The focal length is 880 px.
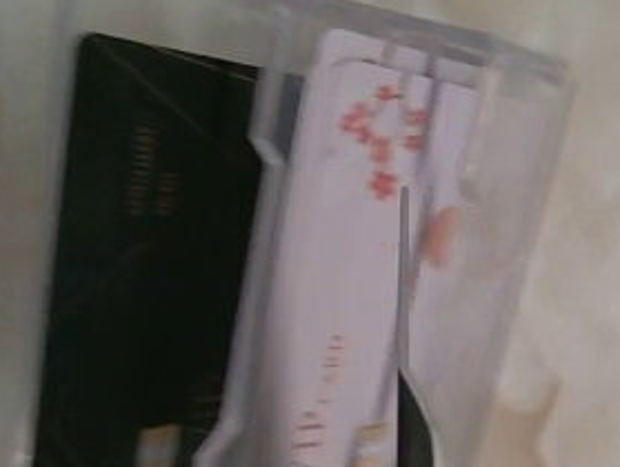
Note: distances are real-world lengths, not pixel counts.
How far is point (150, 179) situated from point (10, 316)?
0.085 meters

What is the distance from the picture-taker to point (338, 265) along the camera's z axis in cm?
16.0

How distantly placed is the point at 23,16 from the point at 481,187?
0.108 meters

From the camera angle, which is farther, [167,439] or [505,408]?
[505,408]

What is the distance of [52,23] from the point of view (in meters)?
0.207

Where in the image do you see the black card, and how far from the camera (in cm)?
(138, 261), 15.7 cm

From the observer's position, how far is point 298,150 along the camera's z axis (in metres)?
0.148

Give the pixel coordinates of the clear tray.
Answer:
(532,83)

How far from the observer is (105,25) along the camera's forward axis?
0.205 m

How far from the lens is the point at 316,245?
155mm

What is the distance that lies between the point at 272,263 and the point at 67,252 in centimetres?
3.3

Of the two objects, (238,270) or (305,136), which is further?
(238,270)

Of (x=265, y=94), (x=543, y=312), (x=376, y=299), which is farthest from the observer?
(x=543, y=312)

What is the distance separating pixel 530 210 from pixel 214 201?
7.2 cm

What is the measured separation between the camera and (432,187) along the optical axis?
0.555 feet

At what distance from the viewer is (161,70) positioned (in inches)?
5.95

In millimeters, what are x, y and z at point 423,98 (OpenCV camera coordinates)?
(21, -24, 161)

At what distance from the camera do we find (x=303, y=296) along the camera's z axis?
6.16 inches

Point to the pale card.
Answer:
(330, 307)

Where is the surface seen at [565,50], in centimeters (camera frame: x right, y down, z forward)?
(5.4, -3.9, 18.7)
